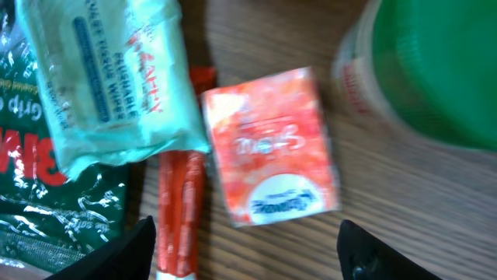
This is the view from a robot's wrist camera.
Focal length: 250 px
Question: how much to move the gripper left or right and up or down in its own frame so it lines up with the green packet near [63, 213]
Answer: left 0.116 metres, down 0.037 metres

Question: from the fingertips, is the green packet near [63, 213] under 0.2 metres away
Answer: yes

